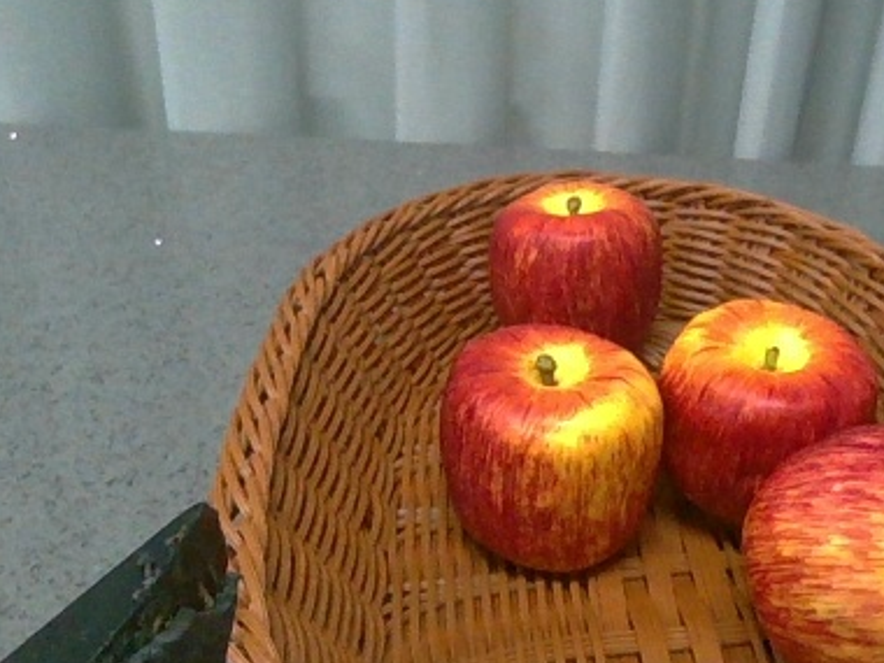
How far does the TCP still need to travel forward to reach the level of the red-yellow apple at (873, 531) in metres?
about 0.085 m
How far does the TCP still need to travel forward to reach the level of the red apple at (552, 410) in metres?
about 0.138 m
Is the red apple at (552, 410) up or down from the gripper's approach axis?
down
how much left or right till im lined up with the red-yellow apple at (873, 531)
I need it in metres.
0.076 m right
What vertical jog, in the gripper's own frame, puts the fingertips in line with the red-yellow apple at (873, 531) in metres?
0.082 m down
